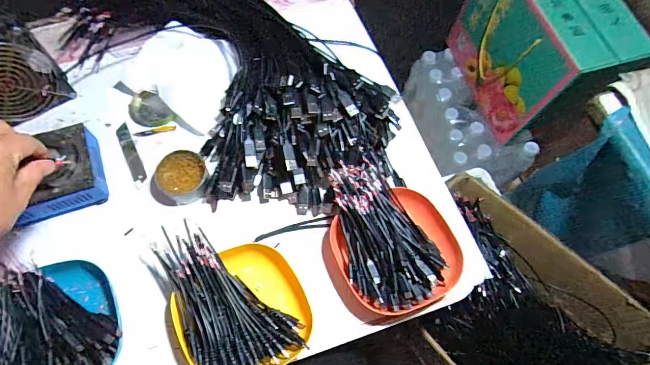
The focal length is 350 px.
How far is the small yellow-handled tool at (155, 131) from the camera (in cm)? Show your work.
Edge pixels: (134, 135), (176, 126)
True span across the line of sight ≈ 6.1 cm
Apparent span = √((176 - 134)² + (135 - 126)²) = 43 px
Distance from the camera = focal length × true span / apparent span = 350 × 6.1 / 43 = 49.7 cm
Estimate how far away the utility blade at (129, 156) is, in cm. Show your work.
Edge pixels: (120, 126), (142, 183)
True span across the line of sight ≈ 8.4 cm
Apparent span = √((142 - 120)² + (183 - 126)²) = 61 px
Distance from the camera = focal length × true span / apparent span = 350 × 8.4 / 61 = 48.2 cm
